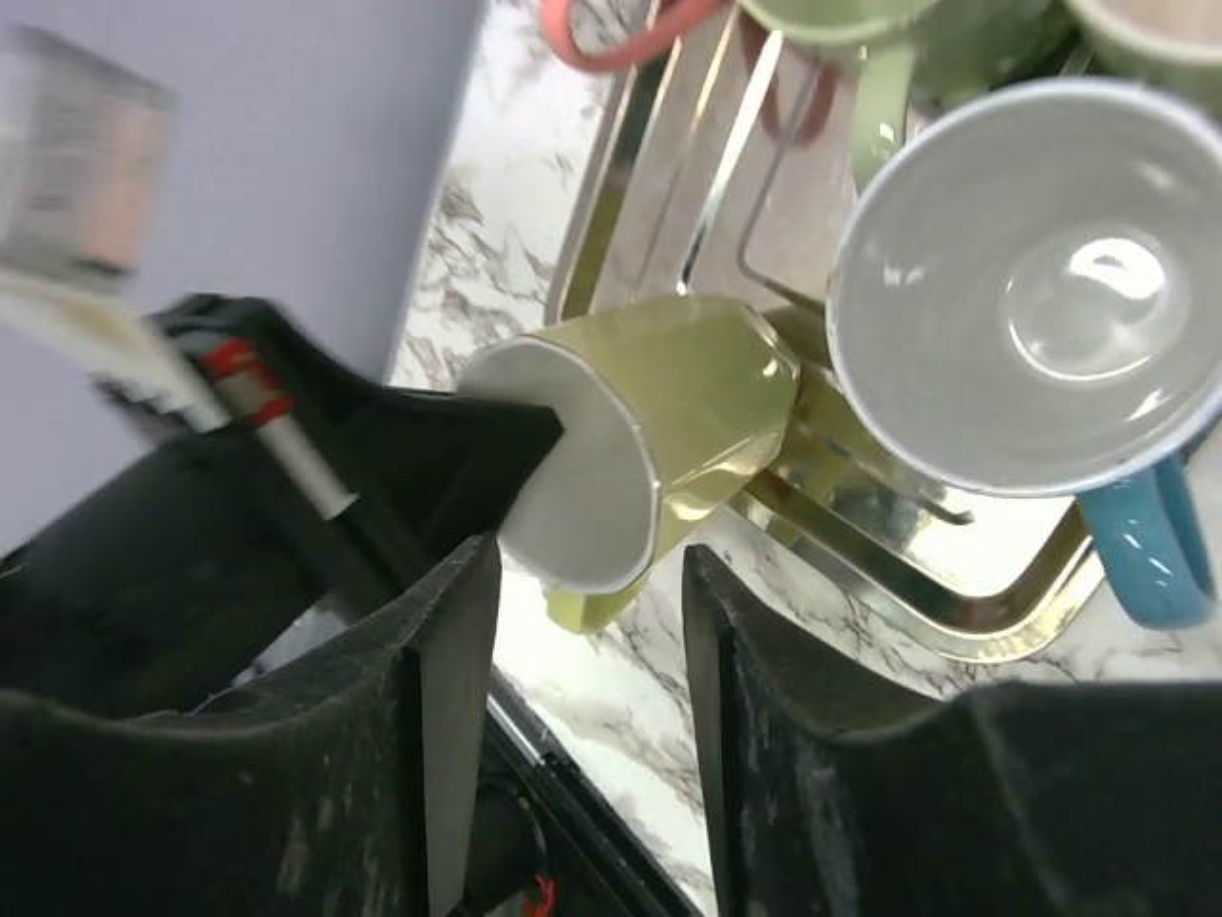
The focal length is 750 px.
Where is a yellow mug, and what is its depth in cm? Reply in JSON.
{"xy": [673, 390], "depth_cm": 21.6}
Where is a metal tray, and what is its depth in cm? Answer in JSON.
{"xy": [711, 195], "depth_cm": 31.4}
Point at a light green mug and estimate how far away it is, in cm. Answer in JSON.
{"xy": [951, 48], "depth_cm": 18.5}
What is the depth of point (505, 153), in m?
0.394
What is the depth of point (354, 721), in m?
0.072
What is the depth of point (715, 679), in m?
0.100
